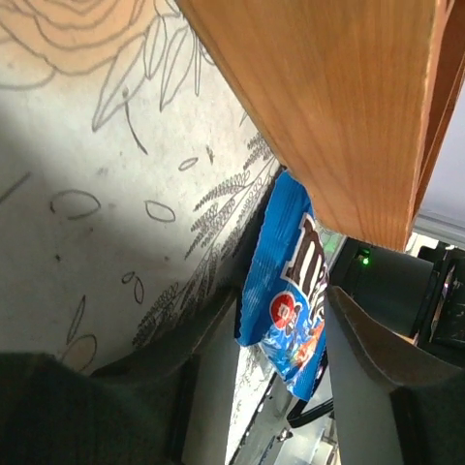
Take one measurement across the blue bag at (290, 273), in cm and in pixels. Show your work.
Actual size ~ 7.9 cm
Edges: (276, 371), (304, 187)
Size in the image = sqrt((304 - 276)**2 + (371 - 187)**2) = 186 px
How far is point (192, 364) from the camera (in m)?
0.077
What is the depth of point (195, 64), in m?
0.090
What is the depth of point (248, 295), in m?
0.142
